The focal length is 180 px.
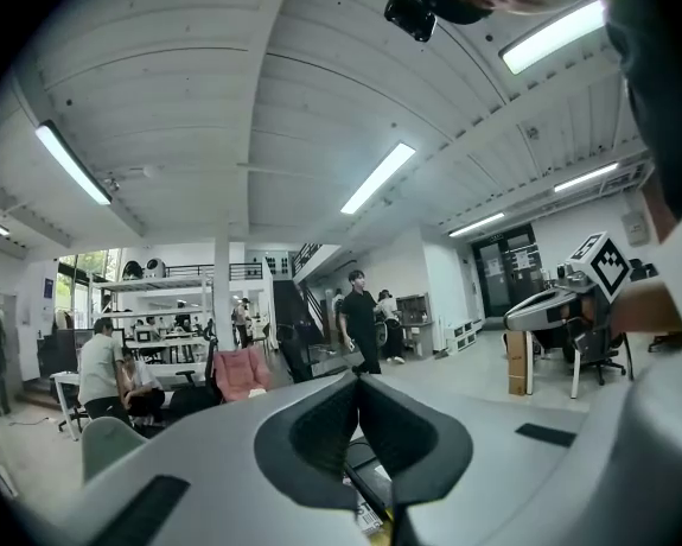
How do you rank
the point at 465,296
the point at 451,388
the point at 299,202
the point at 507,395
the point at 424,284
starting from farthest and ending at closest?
the point at 465,296 > the point at 424,284 > the point at 299,202 > the point at 451,388 > the point at 507,395

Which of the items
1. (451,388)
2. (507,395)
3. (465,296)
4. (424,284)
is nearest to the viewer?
(507,395)

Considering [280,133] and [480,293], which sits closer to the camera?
[280,133]

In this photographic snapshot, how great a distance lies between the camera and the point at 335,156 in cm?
185.8

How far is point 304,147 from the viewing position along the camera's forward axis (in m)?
1.697

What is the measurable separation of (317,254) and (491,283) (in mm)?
5141

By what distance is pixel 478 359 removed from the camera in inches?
95.22

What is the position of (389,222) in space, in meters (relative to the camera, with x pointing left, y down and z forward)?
(-1.008, -1.070, 3.623)

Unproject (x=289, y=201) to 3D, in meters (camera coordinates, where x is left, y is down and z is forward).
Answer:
(0.773, -1.084, 2.597)

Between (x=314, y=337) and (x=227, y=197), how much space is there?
14.011 ft

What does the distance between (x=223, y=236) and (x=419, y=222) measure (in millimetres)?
3864

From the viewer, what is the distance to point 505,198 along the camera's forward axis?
2.544 meters

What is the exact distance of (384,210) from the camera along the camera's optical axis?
2.916 metres

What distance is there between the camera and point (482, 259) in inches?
175.15

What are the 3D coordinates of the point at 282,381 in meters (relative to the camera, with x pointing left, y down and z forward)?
(1.056, 1.901, 2.805)

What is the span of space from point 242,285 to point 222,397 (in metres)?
6.154

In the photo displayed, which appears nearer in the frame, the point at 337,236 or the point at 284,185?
the point at 284,185

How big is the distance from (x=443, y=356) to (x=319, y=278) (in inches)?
158.49

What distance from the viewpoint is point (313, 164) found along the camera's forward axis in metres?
1.955

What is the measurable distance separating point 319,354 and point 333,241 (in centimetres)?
250.1

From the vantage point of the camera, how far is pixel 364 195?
1.977 m

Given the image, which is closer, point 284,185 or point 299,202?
point 284,185

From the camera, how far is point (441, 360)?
2.820 metres
